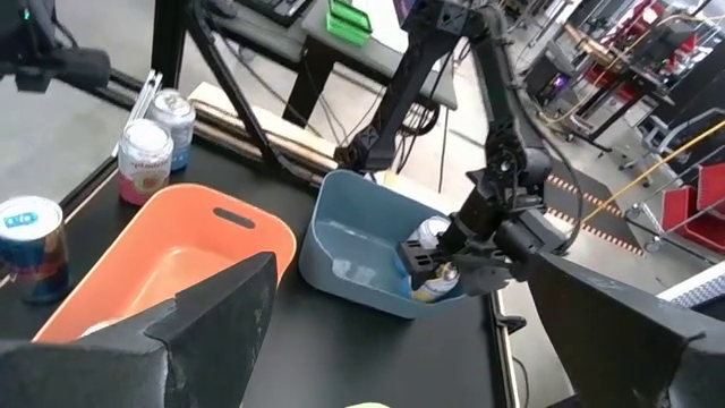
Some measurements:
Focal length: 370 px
Tell me if the blue can at (34, 247) is further right than the fingers. Yes or no?

No.

How far does the hand have to reach forward to get level with the blue can at (34, 247)?

8.6 inches.

